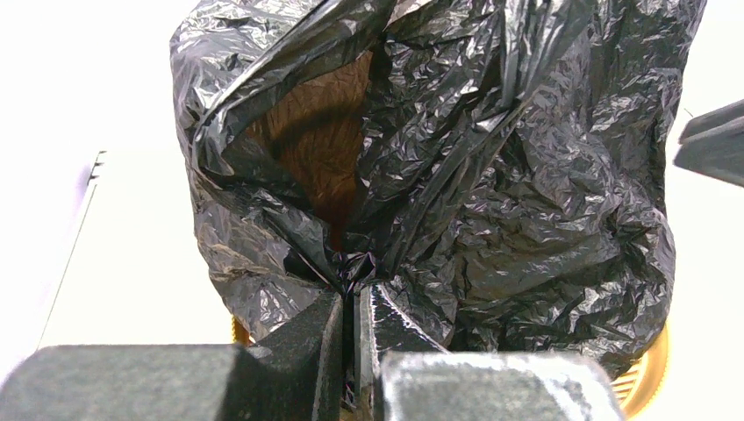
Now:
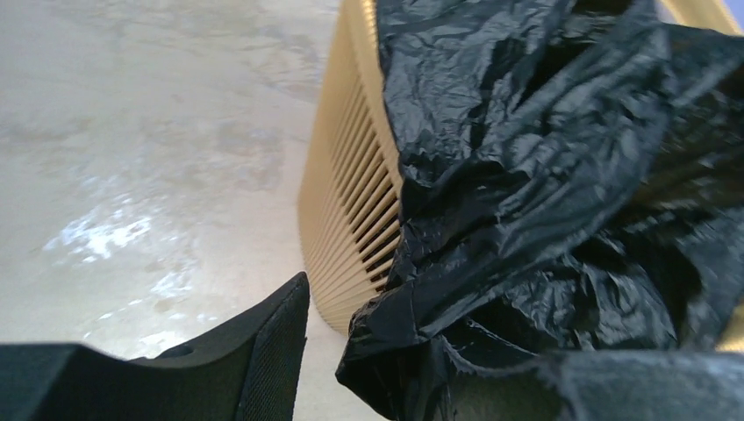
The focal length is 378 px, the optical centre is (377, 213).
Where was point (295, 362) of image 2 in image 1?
on the gripper
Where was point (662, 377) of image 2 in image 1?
on the gripper
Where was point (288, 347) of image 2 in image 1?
on the gripper
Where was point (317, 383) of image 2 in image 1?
out of view
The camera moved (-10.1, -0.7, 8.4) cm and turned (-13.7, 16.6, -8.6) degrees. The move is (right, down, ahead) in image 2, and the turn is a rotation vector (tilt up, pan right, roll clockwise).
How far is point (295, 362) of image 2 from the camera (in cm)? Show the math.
Same point in image 1: it moves with the camera, so can't triangulate
Depth ≈ 11.6 cm
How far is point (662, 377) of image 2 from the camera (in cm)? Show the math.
Same point in image 1: it moves with the camera, so can't triangulate
Depth ≈ 3.3 cm
